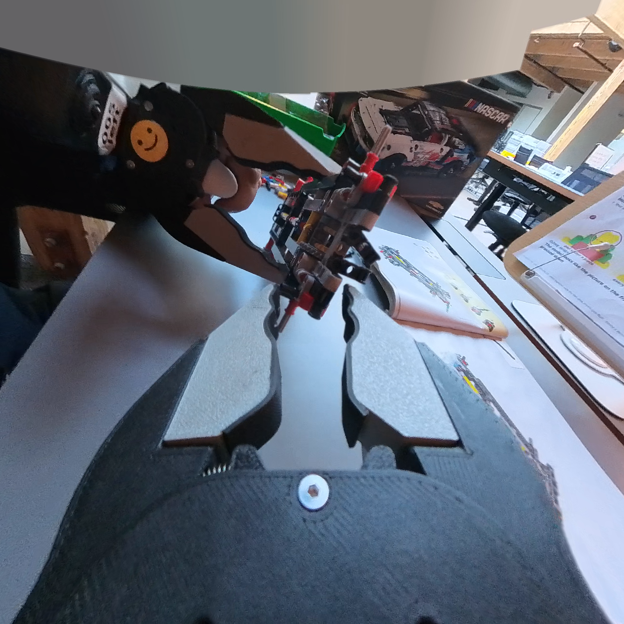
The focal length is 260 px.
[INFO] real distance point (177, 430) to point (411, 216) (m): 0.706
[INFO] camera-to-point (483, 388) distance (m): 0.287
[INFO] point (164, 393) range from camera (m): 0.074
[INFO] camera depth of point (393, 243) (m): 0.487
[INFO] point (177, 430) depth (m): 0.064
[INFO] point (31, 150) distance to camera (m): 0.261
